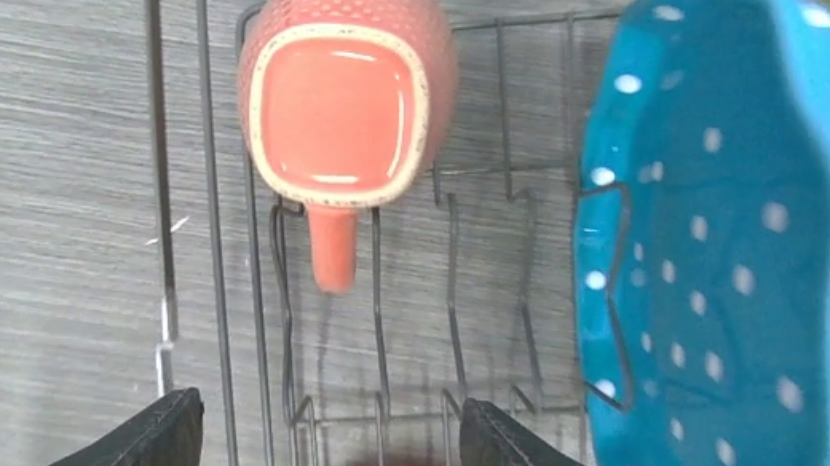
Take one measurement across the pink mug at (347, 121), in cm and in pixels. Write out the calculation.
Real size ≈ 5.9 cm
Opposite edges: (243, 53), (422, 170)
Size in the image = √((422 - 243)² + (170 - 53)²) = 214 px
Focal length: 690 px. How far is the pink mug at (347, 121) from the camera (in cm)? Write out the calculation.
Distance = focal length × real size / size in the image = 690 × 5.9 / 214 = 19.0 cm
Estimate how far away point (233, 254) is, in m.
0.337
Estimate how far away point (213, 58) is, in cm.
32.8
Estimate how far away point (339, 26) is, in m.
0.184
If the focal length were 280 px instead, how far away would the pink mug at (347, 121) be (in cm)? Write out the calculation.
Distance = focal length × real size / size in the image = 280 × 5.9 / 214 = 7.7 cm
